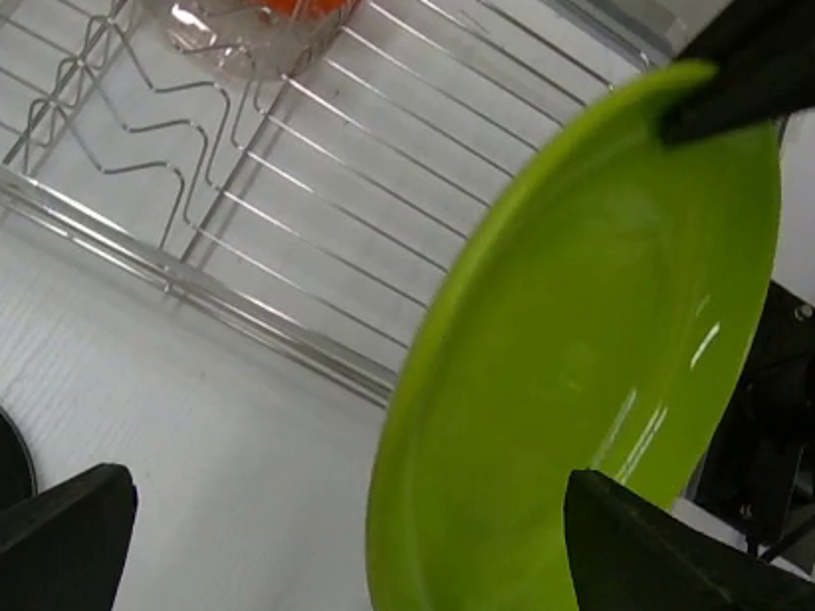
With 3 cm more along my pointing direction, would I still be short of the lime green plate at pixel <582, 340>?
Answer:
yep
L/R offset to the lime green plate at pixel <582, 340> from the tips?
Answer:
Should be 6.0 cm to the right.
